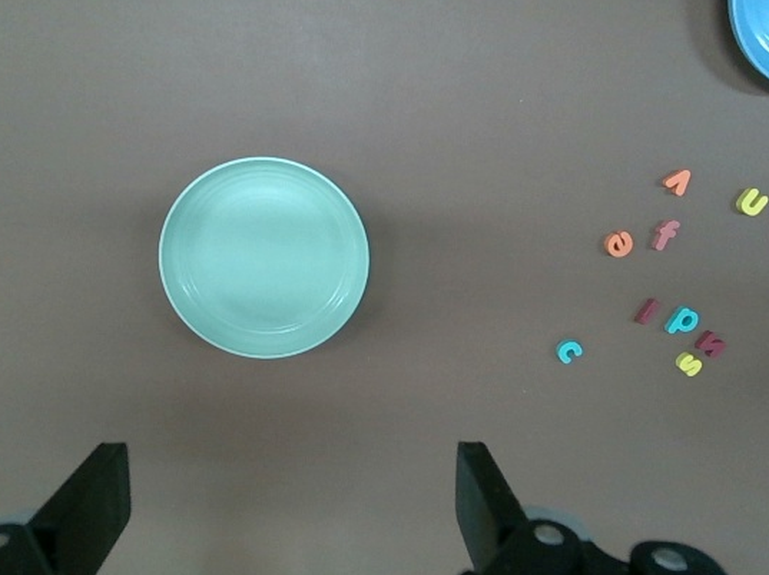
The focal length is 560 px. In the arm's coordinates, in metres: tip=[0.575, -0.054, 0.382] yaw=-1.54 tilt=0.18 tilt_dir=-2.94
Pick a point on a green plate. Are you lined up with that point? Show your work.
Green plate: pixel (262, 255)
Where the gripper would land: (305, 206)
Error right in the picture ~ -0.043 m
Error up in the picture ~ -0.047 m
Picture right, in the arm's axes = (cos(yaw), sin(yaw)) = (cos(-1.54), sin(-1.54)) = (0.031, -1.000)
Picture up, in the arm's axes = (-sin(yaw), cos(yaw)) = (1.000, 0.031)
Move = error right * picture right + error up * picture up = -0.043 * (0.031, -1.000) + (-0.047) * (1.000, 0.031) = (-0.048, 0.042) m
New position = tip + move = (0.575, -0.054) + (-0.048, 0.042) = (0.527, -0.012) m
Length of the move = sqrt((-0.048)**2 + 0.042**2) = 0.064 m
Lined up (within 0.02 m)? 0.064 >= 0.02, so no
